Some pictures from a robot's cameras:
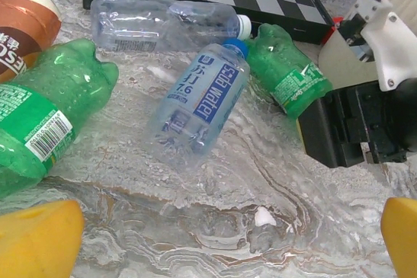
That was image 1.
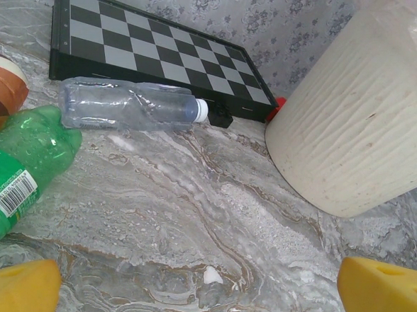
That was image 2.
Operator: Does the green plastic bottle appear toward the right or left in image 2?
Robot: left
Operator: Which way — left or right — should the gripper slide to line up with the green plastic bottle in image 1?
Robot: left
